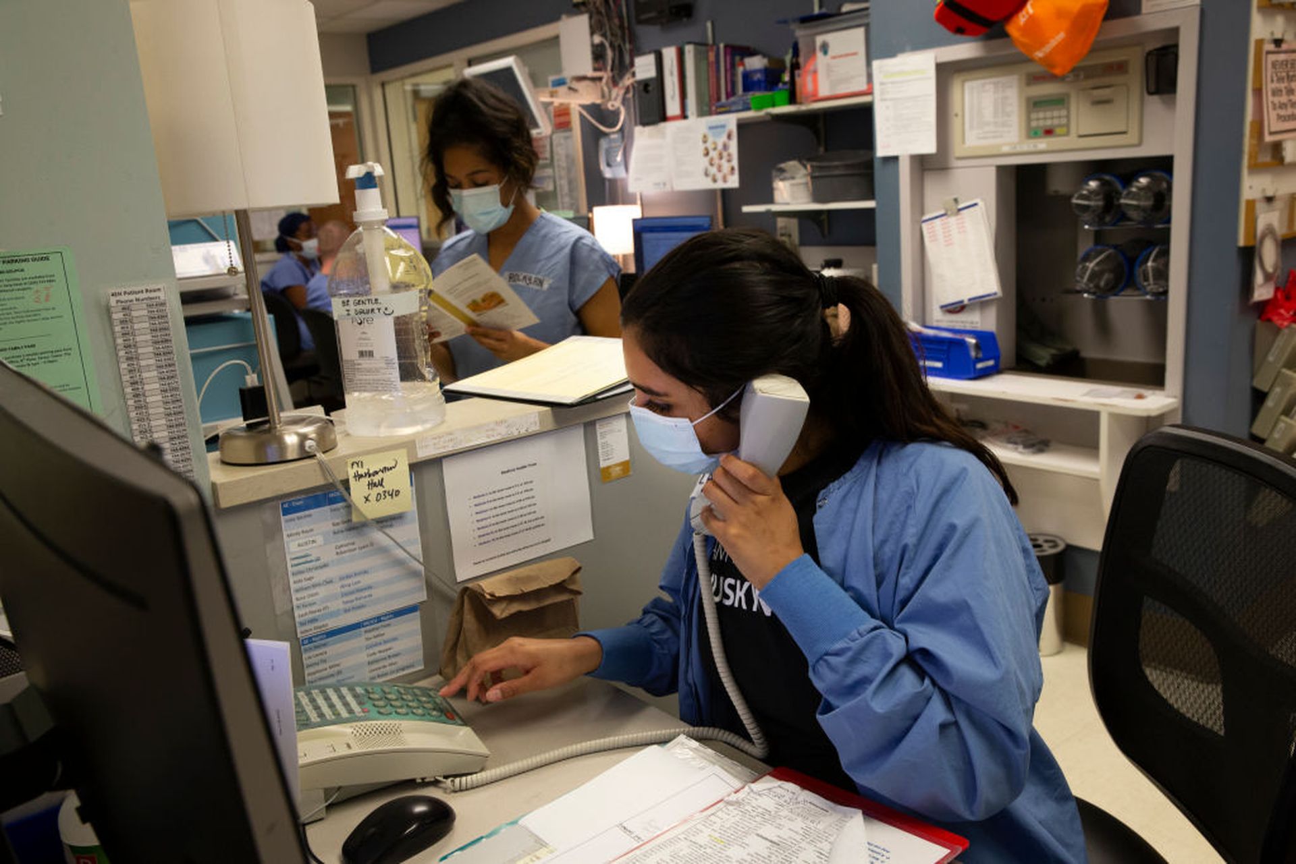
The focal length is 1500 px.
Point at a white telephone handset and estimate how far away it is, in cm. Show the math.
Location: (761, 432)
Endpoints: (694, 529), (796, 382)
Span in the image = √((796 − 694)² + (529 − 382)²) = 179 px
Actual span ≈ 17.5 cm
Distance = focal length × actual span ÷ span in the image = 1500 × 17.5 ÷ 179 = 146.6 cm
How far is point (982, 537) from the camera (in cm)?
138.6
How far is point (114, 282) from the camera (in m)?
1.474
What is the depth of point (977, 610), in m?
1.357
